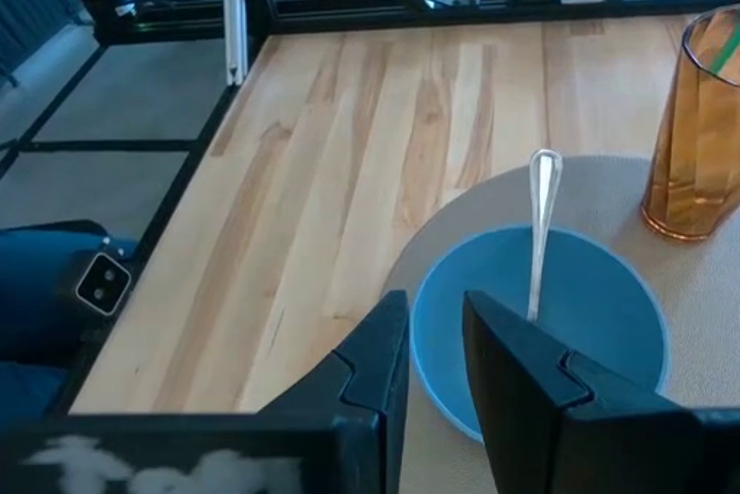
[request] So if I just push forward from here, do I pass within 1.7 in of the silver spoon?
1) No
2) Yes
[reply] 1) No
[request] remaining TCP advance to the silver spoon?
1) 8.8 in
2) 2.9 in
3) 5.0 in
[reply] 1) 8.8 in
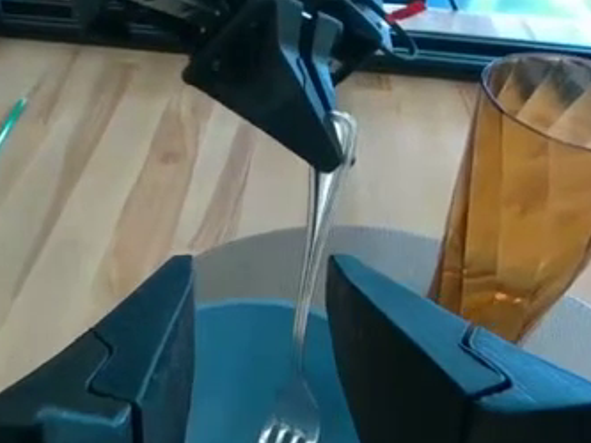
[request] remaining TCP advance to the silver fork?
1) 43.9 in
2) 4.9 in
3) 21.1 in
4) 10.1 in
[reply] 2) 4.9 in
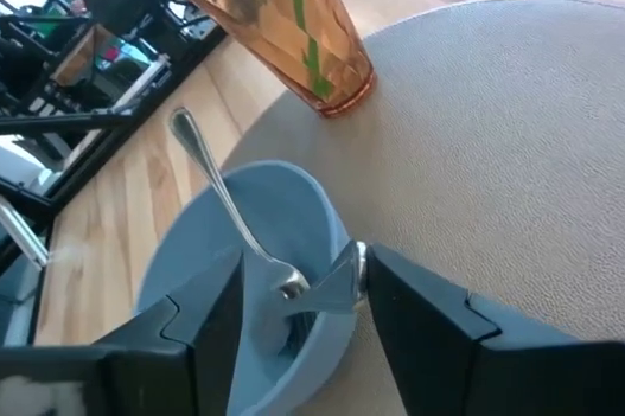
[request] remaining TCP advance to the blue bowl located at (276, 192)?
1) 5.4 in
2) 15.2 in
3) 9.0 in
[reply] 1) 5.4 in
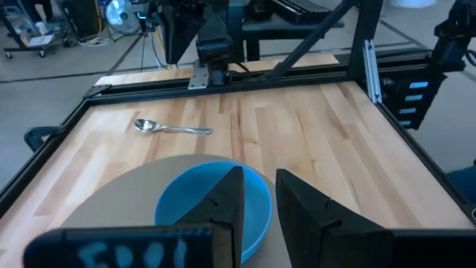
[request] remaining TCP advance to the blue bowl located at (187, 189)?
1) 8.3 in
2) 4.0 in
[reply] 1) 8.3 in
